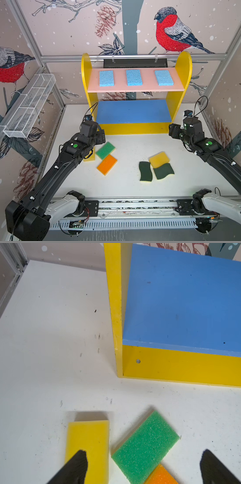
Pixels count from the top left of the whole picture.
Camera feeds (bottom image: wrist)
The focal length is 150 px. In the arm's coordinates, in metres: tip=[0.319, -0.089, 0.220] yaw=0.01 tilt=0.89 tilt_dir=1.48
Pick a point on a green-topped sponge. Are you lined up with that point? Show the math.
Green-topped sponge: pixel (145, 449)
Spot straight below the gripper: (128, 447)
Offset right in the image ≈ 0.031 m
Offset up in the image ≈ -0.002 m
Image right, in the arm's axes = (cos(yaw), sin(yaw)) = (cos(0.01), sin(0.01)) = (1.000, 0.010)
Image up, in the arm's axes = (-sin(yaw), cos(yaw)) = (-0.010, 1.000)
Move = offset right · image right + offset up · image up = 0.031 · (1.000, 0.010) + (-0.002) · (-0.010, 1.000) = (0.031, -0.002) m
New position = tip + move = (0.319, -0.089) + (0.031, -0.002) = (0.350, -0.091) m
Length of the move = √(0.031² + (-0.002)²) = 0.031 m
Lined up (within 0.02 m)? 0.031 ≥ 0.02, so no
